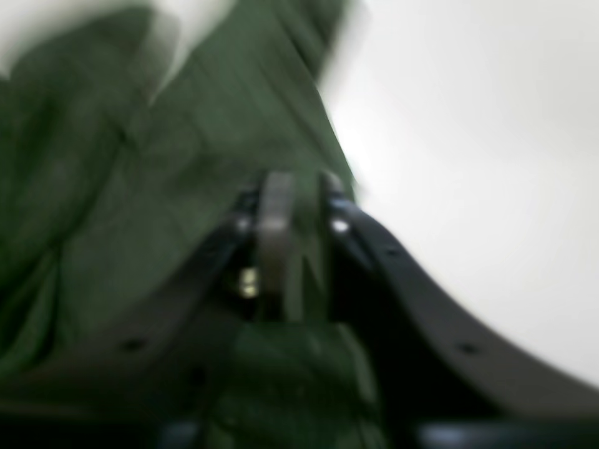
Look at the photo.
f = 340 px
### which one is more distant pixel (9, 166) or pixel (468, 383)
pixel (9, 166)

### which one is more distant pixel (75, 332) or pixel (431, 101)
pixel (431, 101)

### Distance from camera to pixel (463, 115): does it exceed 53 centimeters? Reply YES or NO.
NO

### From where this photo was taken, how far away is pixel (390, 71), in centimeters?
24

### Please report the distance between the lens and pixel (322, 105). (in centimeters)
23

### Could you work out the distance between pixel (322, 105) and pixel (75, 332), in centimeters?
21

